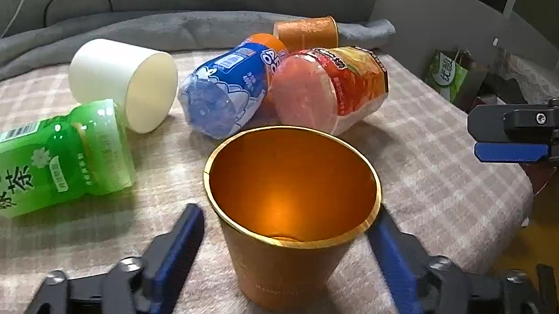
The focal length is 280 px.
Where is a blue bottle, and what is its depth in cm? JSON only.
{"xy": [226, 90], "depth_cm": 21.4}
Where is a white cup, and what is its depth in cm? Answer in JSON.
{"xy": [125, 85], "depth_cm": 19.0}
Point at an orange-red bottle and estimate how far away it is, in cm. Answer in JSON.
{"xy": [333, 87], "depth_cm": 21.8}
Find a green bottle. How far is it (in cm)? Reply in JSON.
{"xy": [56, 157], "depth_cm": 13.1}
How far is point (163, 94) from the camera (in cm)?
23.9
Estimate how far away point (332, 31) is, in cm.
37.4
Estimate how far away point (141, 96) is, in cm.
20.9
